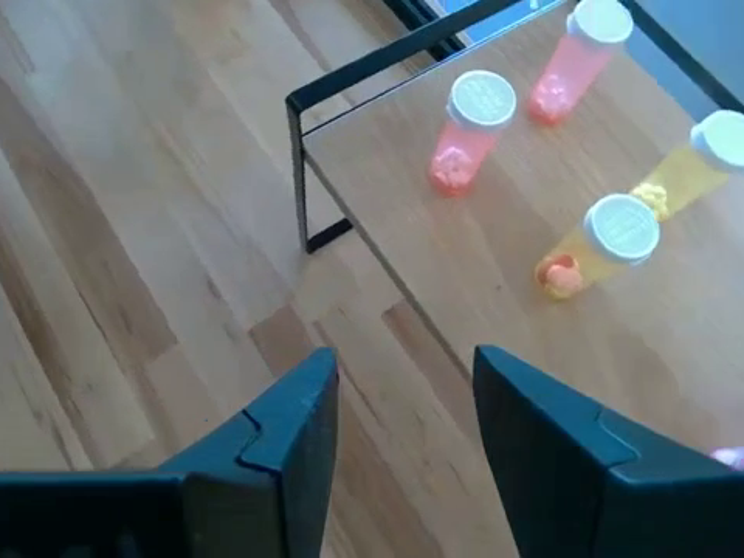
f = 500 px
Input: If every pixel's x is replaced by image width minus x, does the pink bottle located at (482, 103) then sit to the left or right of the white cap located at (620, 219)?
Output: Right.
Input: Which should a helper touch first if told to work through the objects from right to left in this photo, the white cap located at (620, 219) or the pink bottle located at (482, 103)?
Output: The white cap.
